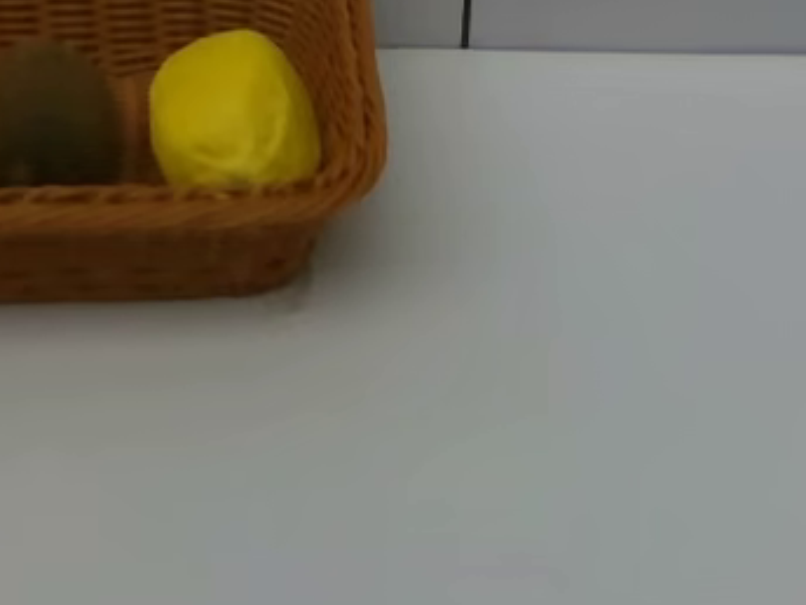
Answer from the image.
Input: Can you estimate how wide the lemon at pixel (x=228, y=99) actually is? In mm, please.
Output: I'd estimate 54 millimeters.
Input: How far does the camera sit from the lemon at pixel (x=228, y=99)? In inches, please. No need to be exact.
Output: Somewhere near 18 inches.
